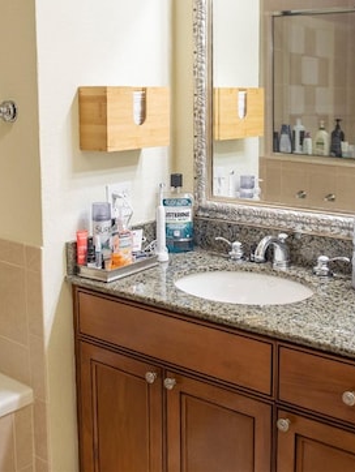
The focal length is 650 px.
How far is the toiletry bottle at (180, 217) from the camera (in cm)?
217.4
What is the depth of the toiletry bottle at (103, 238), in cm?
195.8
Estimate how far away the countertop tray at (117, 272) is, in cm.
193.8
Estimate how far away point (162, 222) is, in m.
2.115
